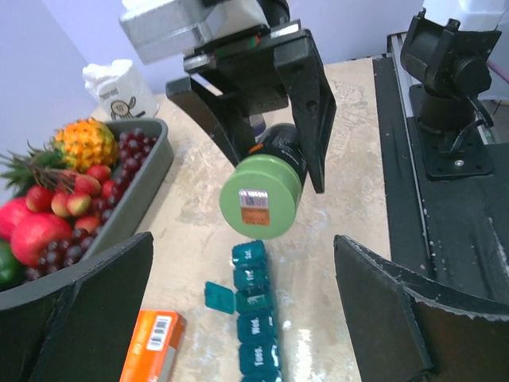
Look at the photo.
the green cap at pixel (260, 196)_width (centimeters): 4.6
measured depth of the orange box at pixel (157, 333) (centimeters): 33.3
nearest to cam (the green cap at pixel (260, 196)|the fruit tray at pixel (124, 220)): green cap
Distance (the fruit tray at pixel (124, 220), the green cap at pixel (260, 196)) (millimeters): 322
